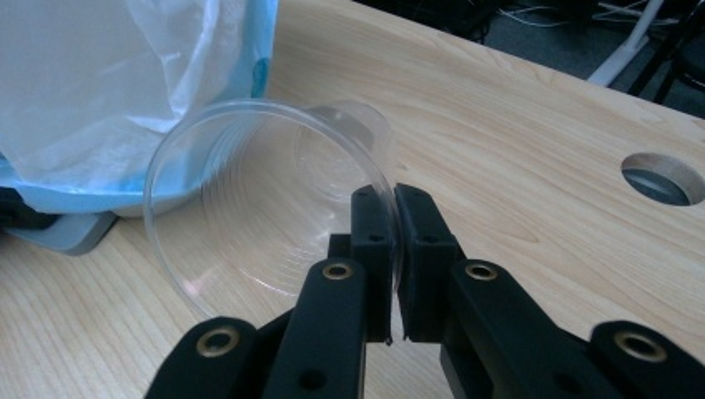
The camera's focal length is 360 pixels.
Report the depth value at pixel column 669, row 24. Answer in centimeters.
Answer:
141.1 cm
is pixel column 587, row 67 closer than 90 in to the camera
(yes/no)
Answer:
Yes
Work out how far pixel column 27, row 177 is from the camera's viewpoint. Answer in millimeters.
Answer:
172 mm
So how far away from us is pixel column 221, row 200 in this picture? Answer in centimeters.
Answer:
17.7 cm
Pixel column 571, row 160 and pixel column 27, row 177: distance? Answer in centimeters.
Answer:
32.9 cm
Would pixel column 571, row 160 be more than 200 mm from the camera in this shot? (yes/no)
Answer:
Yes
